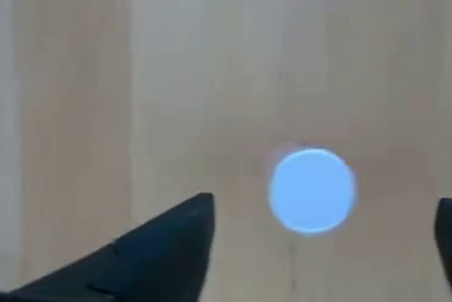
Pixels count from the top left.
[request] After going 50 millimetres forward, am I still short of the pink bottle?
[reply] Nope.
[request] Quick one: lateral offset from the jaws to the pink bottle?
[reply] 3 millimetres left.
